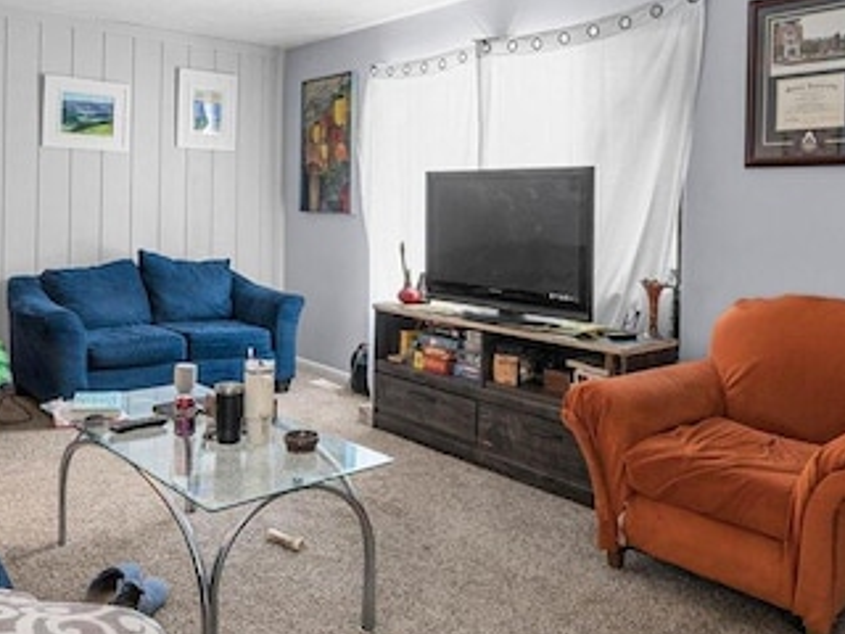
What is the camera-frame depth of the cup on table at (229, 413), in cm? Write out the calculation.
Edge pixels: (229, 381), (229, 444)
Real size across the view ≈ 20.5 cm
Apparent size = 444 - 381 = 63 px
Focal length ≈ 840 px
Depth = focal length × real size / apparent size = 840 × 20.5 / 63 = 273.3 cm
